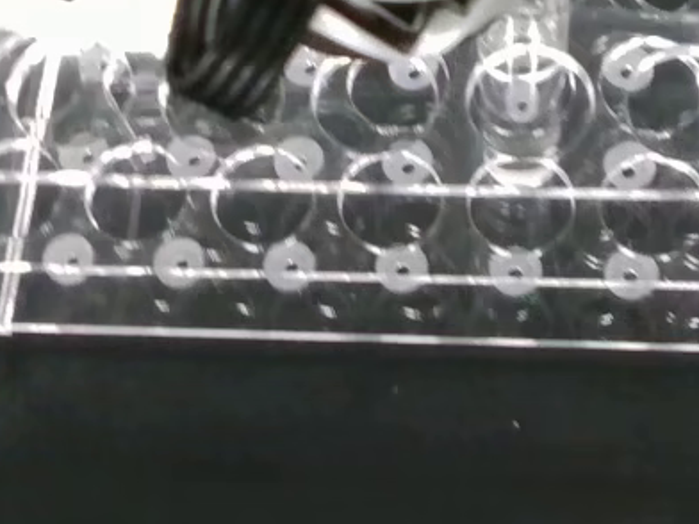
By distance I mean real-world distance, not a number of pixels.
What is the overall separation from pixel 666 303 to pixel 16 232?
13.6 centimetres

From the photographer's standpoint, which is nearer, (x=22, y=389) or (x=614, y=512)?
(x=614, y=512)

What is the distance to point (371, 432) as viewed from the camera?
221 mm

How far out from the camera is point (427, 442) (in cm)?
21.9

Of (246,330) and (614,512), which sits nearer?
(614,512)

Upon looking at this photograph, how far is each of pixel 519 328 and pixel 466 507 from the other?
0.039 metres

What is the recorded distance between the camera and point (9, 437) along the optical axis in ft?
0.751

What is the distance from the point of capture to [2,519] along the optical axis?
22.2 cm

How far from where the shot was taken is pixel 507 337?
0.226 metres

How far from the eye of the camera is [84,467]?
0.737ft

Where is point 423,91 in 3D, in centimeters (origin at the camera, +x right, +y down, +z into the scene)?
(1.6, -3.7, 24.1)

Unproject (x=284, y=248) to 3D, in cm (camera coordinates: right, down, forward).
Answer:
(-1.4, -0.3, 23.5)

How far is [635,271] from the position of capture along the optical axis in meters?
0.224

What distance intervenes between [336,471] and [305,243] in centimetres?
5.0

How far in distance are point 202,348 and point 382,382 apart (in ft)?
0.128

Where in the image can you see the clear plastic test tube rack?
(414,196)

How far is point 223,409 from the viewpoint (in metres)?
0.227
